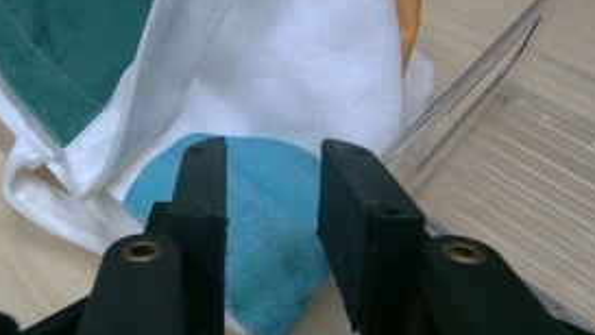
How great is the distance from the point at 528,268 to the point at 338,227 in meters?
0.137

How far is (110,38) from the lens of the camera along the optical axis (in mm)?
221

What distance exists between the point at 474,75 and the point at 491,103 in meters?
0.107

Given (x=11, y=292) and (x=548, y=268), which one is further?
(x=548, y=268)

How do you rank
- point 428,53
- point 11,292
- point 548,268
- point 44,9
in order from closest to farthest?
point 11,292
point 548,268
point 44,9
point 428,53

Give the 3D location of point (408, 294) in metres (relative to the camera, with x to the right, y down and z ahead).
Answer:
(0.018, 0.021, 0.080)

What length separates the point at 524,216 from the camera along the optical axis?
215 millimetres

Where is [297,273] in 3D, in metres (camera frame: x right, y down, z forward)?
(-0.001, 0.033, 0.150)

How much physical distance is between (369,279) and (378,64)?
0.322 ft

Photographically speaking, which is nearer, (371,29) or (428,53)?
(371,29)

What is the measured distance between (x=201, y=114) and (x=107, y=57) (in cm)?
7.8

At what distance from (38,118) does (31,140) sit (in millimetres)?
11

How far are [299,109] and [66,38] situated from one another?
0.142 m

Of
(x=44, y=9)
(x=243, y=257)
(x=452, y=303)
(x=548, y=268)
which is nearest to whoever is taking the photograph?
(x=452, y=303)

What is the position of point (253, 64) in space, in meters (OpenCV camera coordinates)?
(-0.016, -0.037, 0.167)

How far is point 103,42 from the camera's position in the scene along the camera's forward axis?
0.221 meters

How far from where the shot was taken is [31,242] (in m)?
0.188

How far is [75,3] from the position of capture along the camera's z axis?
22.9cm

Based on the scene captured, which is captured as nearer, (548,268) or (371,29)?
(371,29)

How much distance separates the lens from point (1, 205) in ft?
0.645

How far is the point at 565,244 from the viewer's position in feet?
0.685

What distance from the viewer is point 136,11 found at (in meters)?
0.219

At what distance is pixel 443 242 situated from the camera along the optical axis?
3.05 inches
